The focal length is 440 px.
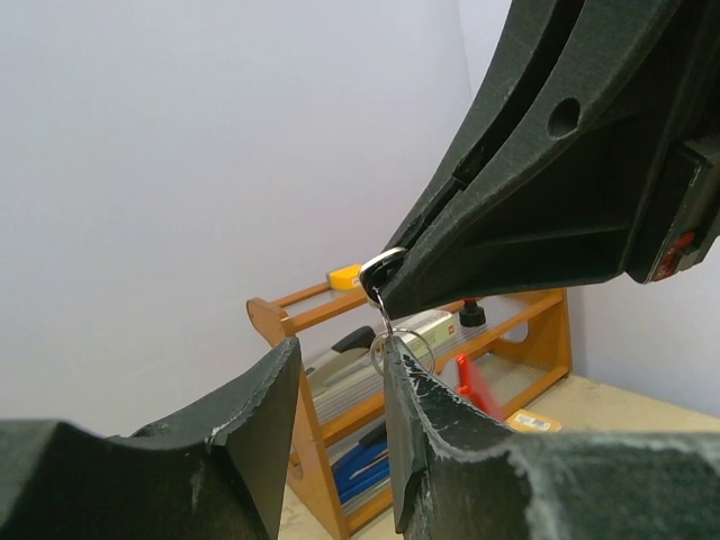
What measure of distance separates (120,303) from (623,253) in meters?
0.570

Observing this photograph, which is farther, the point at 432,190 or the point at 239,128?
the point at 239,128

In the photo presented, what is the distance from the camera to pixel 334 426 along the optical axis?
503 millimetres

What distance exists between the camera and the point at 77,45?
49.4 cm

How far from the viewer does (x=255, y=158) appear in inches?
24.52

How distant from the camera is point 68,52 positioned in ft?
1.608

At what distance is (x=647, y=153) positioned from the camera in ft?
0.367

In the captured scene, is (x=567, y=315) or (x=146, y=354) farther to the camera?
(x=567, y=315)

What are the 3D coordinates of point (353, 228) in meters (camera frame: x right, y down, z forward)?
(-0.020, -0.074, 0.726)

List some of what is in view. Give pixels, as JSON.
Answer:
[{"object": "thin wire ring", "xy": [402, 339]}]

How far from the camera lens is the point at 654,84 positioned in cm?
10.1

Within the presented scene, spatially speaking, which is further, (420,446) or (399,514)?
(399,514)

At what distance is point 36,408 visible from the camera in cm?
50.9

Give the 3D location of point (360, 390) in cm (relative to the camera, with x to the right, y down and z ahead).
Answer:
(-0.7, 15.6, 58.4)

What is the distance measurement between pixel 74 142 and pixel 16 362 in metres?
0.263

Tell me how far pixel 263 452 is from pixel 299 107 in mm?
635

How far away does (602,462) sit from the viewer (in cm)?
3.3

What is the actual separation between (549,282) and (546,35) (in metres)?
0.075
